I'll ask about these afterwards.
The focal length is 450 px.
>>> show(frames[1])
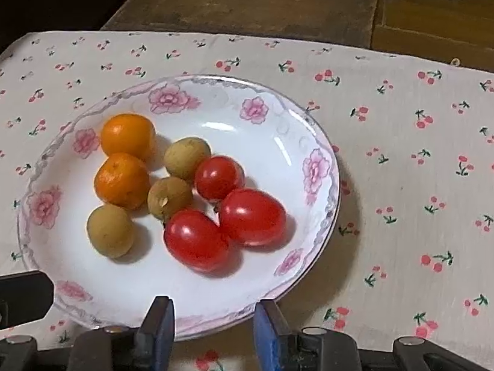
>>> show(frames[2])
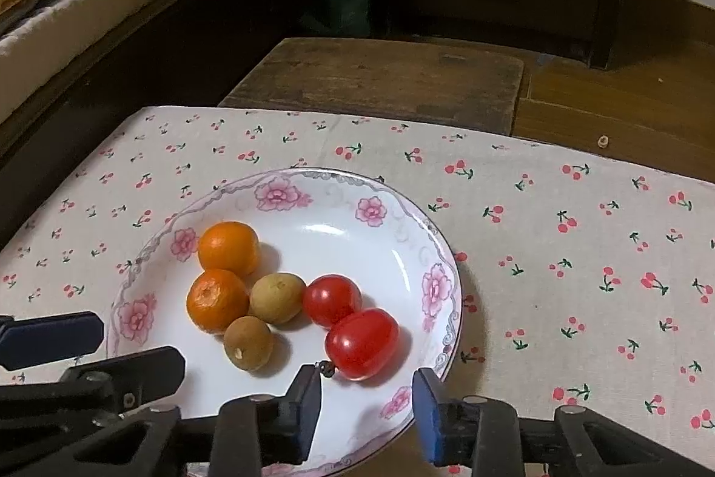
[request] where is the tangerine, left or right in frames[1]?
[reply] Left.
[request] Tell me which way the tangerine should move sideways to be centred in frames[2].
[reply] Right.
